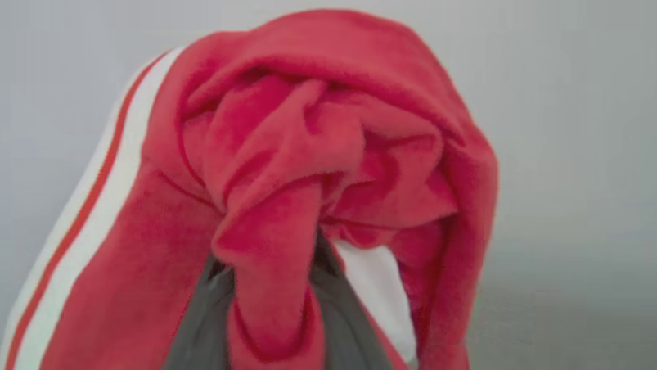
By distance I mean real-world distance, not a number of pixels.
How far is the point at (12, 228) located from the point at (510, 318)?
about 53.4 centimeters
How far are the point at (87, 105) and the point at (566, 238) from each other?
about 57.1 centimeters
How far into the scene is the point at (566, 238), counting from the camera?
about 46.7 centimeters
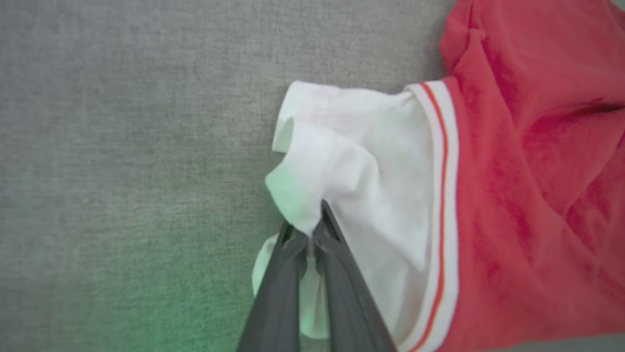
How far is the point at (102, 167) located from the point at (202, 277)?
about 5.3 centimeters
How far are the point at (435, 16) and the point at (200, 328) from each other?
about 17.4 centimeters
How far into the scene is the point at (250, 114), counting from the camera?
about 9.4 centimeters
